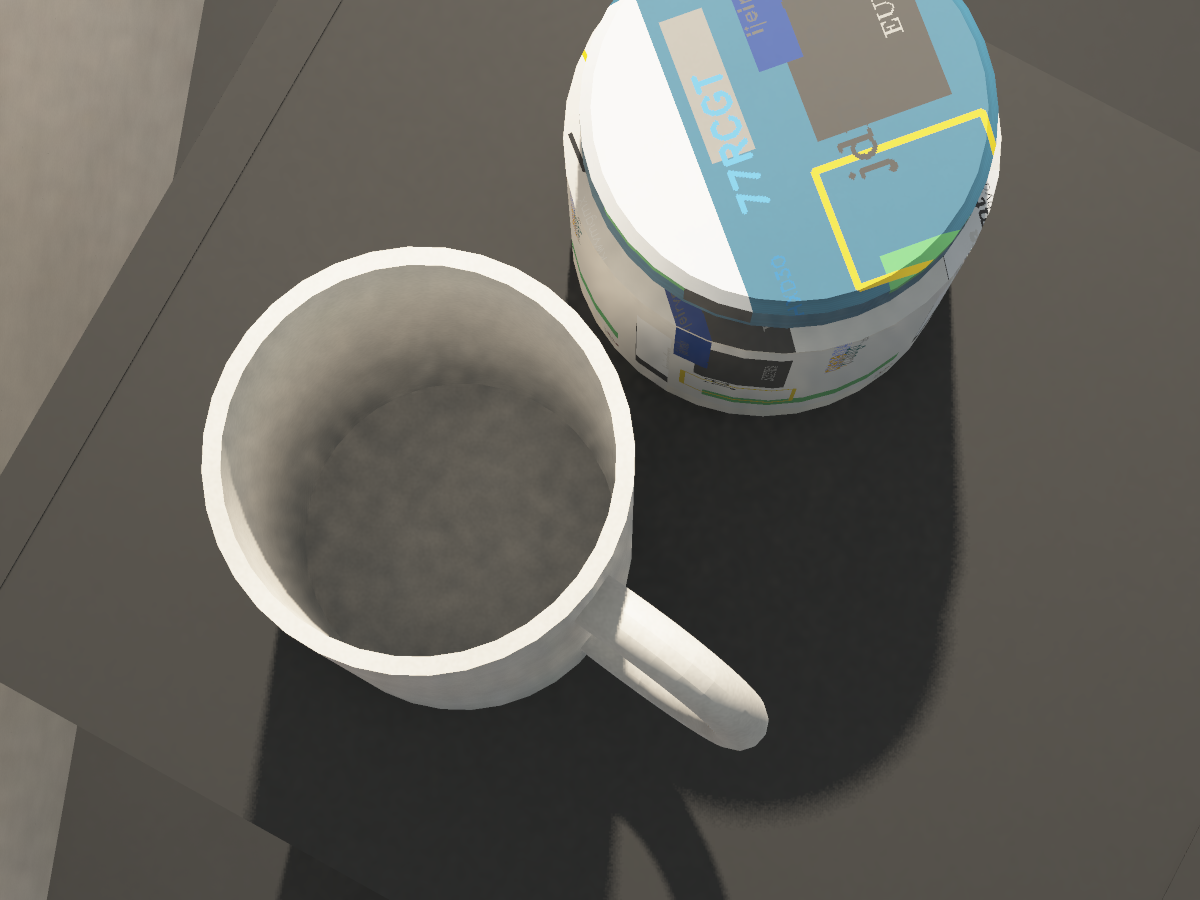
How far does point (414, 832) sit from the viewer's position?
51.2cm

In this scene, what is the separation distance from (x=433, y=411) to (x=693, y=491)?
0.055m

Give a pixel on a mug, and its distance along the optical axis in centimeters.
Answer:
(446, 491), 51.7 centimeters

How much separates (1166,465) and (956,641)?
56 millimetres

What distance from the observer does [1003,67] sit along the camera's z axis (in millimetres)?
534

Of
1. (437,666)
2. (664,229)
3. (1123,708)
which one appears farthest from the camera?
(1123,708)

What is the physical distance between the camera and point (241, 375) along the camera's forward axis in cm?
40.9

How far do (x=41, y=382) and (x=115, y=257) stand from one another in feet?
0.380

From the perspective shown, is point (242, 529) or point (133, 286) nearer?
point (242, 529)

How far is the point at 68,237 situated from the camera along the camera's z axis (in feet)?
3.458

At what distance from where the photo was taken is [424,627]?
513 millimetres

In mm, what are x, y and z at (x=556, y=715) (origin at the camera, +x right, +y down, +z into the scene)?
(-9, 53, 515)

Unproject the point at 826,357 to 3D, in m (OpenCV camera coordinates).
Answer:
(0.041, -0.017, 0.458)

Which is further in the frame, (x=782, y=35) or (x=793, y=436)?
(x=793, y=436)

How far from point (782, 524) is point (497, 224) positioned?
8.5 centimetres

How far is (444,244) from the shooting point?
0.529 m

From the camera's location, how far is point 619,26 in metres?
0.437

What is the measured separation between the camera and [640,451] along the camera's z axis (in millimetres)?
522
